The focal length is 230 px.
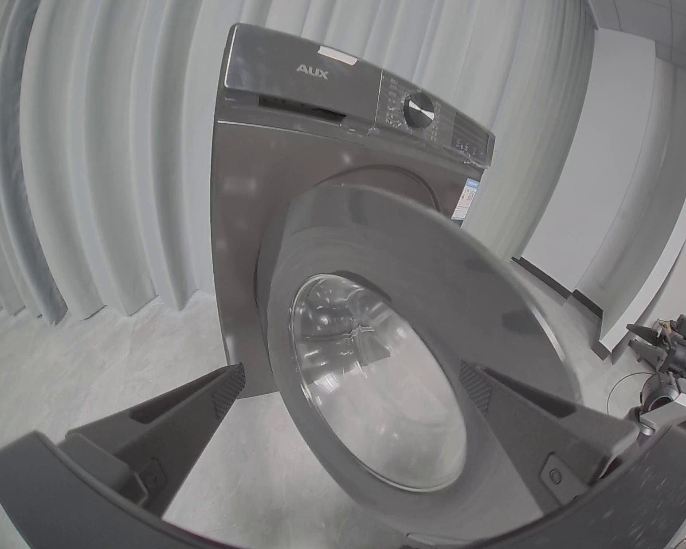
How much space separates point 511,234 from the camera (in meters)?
1.76

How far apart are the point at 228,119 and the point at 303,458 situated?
755 millimetres

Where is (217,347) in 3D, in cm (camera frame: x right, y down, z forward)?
(-43.9, 26.5, 74.3)

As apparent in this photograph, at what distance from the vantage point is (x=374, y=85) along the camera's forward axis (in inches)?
10.34

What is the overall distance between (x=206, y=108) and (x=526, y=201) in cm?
221.0

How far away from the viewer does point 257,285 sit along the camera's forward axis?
38.2 cm

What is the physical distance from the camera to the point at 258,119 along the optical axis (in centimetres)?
23.6

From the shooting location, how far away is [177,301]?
2.578ft

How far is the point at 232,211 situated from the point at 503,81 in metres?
1.40

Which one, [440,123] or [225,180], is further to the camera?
[440,123]

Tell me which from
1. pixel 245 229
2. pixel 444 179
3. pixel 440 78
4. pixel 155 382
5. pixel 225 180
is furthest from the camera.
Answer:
pixel 440 78

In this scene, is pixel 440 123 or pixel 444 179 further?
pixel 444 179

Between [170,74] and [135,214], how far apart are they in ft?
1.45

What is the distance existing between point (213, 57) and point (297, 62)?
0.49 m

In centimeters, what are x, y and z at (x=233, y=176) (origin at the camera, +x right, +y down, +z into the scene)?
(-14.6, -12.6, 26.8)

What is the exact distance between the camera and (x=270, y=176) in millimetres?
290

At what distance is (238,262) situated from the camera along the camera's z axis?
34.9 cm

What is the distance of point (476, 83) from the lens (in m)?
0.75

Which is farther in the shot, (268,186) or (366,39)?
(366,39)

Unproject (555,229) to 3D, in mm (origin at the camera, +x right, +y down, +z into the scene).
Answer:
(2205, -406, 1810)

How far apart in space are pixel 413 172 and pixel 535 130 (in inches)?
62.65

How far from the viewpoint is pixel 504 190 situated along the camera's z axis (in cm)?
131.1

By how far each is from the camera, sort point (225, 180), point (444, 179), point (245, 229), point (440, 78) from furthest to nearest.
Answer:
point (440, 78) > point (444, 179) > point (245, 229) > point (225, 180)
